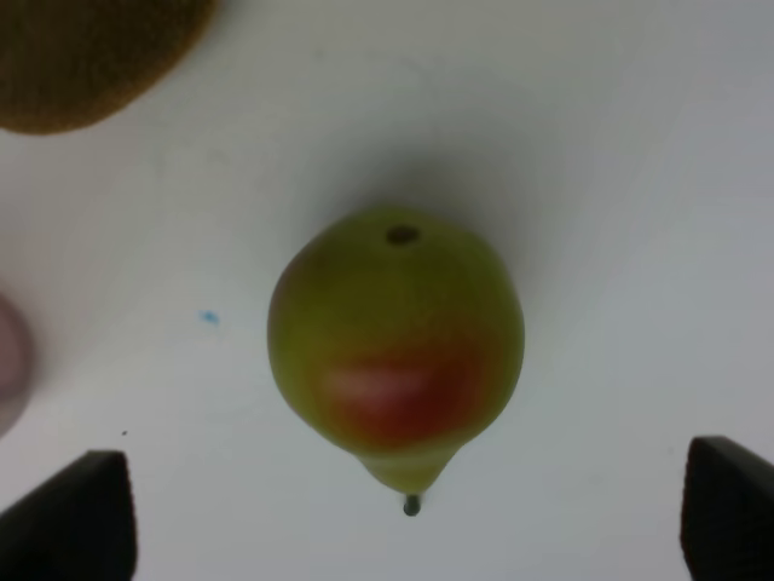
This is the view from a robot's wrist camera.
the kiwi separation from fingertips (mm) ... 128
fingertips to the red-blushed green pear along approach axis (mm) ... 52
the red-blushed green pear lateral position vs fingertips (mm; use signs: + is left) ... 2
